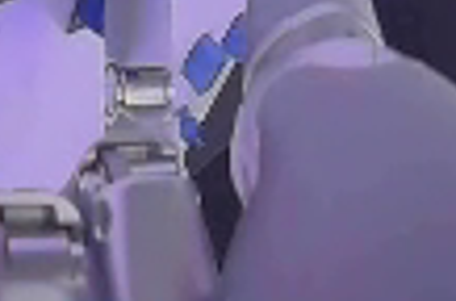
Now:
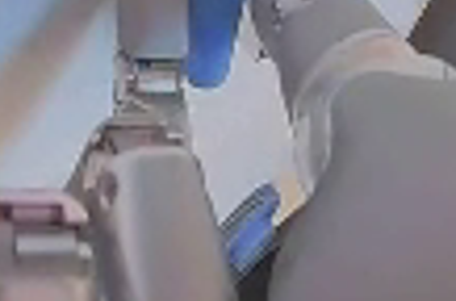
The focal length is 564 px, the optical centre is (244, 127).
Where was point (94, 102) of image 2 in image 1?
out of view
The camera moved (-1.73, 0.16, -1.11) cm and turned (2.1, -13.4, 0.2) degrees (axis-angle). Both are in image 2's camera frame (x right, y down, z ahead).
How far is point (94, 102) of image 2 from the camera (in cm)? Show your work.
In image 1: out of view, so can't triangulate
Depth ≈ 15.4 cm
